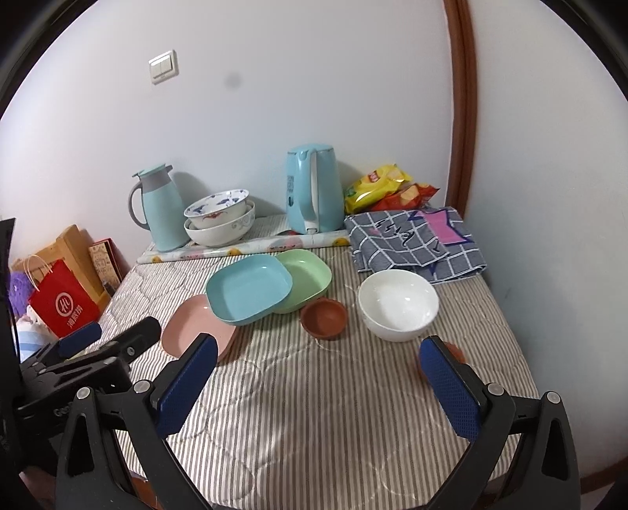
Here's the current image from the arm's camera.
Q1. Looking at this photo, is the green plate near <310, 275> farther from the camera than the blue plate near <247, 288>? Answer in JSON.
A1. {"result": true}

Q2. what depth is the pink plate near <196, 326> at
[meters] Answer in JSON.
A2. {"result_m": 0.390}

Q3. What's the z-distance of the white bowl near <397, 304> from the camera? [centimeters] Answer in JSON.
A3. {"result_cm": 37.7}

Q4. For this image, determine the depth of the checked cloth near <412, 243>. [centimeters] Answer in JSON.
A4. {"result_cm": 46.3}

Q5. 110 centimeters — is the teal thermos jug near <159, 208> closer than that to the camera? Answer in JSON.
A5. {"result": true}

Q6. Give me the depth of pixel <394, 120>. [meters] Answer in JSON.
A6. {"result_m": 0.535}

